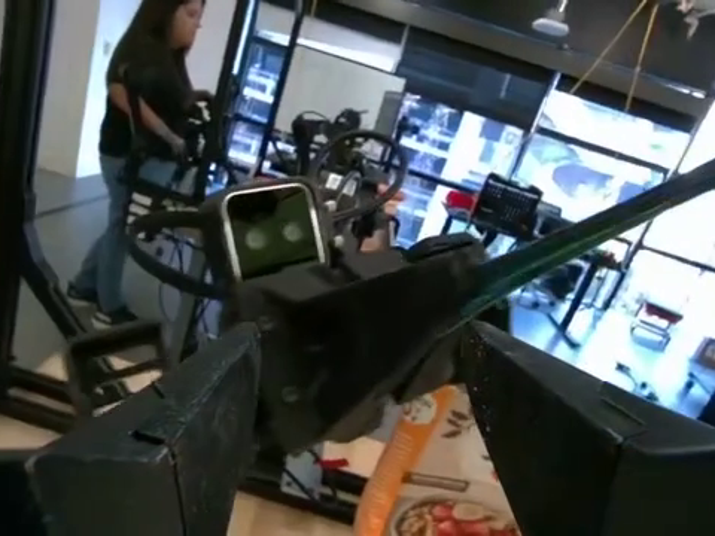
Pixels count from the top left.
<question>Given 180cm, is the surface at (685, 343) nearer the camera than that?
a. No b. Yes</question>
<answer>a.</answer>
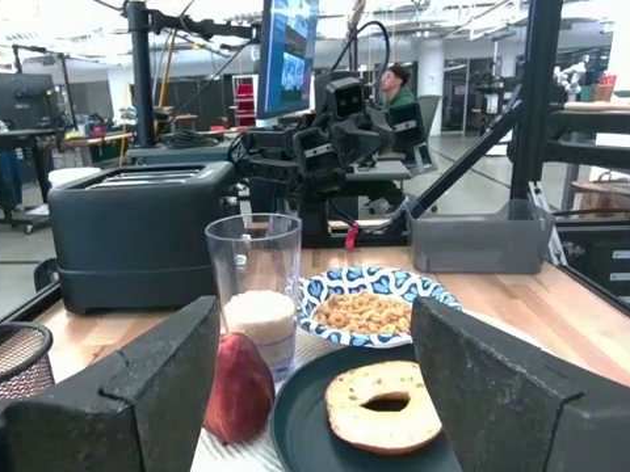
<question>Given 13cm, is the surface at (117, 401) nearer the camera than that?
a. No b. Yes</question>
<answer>b.</answer>
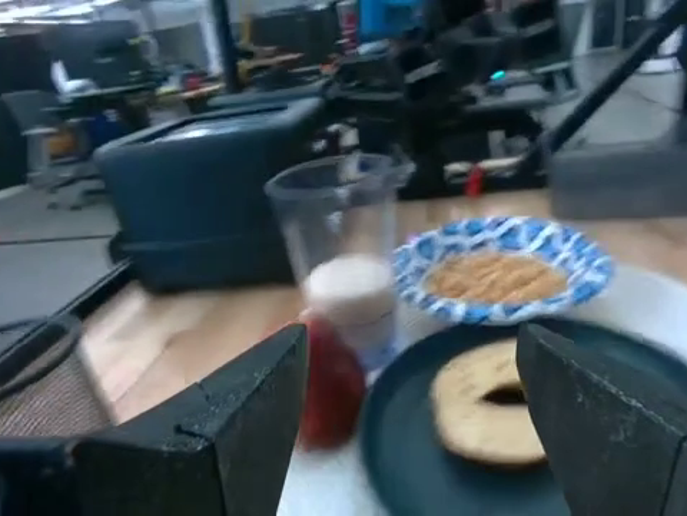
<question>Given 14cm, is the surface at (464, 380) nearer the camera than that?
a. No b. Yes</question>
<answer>a.</answer>
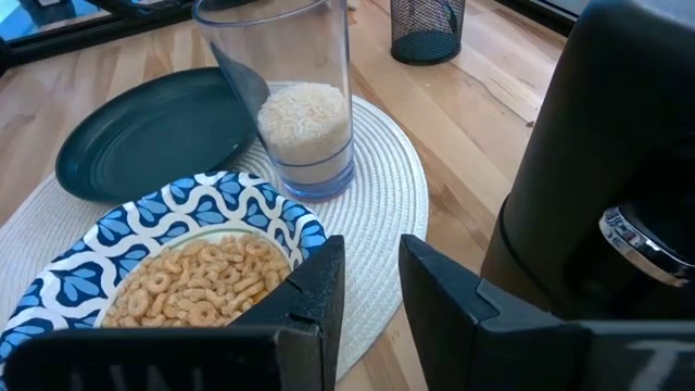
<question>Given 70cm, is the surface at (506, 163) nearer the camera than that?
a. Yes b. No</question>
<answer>a.</answer>
